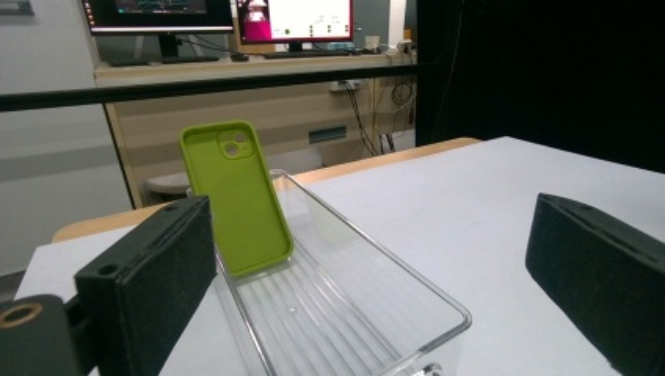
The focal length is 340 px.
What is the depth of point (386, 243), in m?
0.36
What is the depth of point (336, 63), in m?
1.59
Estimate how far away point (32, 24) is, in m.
1.02
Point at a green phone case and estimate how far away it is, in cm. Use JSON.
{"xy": [225, 162], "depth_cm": 34.2}
